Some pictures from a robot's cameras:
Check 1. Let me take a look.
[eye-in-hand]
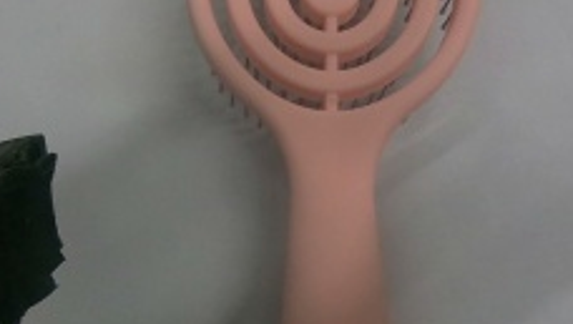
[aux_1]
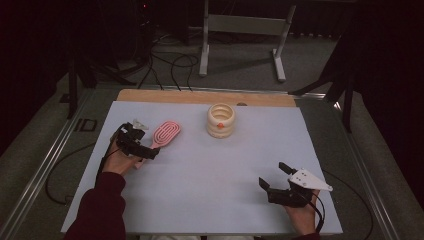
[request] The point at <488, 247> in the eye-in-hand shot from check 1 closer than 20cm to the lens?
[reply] yep
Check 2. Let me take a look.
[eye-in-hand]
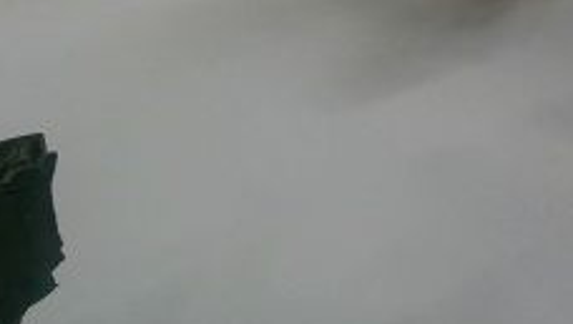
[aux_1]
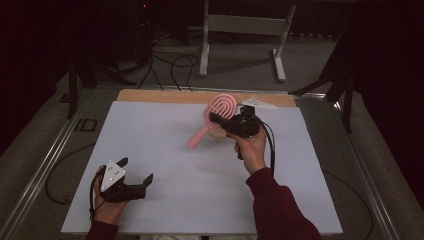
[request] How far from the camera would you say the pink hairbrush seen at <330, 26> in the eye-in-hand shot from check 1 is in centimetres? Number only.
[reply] 13.4
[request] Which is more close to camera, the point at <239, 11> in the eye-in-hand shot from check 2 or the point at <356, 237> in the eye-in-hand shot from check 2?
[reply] point at <356, 237> in the eye-in-hand shot from check 2
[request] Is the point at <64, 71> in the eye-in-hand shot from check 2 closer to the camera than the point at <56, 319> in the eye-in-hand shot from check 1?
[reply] nope
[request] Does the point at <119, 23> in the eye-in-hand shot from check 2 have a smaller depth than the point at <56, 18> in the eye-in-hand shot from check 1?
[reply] nope
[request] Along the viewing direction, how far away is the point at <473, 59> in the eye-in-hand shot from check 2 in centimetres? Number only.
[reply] 28.5
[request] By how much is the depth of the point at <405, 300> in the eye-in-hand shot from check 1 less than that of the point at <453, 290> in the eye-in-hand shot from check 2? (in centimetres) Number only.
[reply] 4.0
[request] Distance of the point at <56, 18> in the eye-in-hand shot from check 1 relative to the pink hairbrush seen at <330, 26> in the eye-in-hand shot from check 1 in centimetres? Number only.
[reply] 9.2
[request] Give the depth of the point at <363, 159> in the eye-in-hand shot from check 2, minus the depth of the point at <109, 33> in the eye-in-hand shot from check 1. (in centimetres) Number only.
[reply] 6.2
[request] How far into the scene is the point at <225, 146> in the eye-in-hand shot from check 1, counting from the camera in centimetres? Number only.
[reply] 15.6
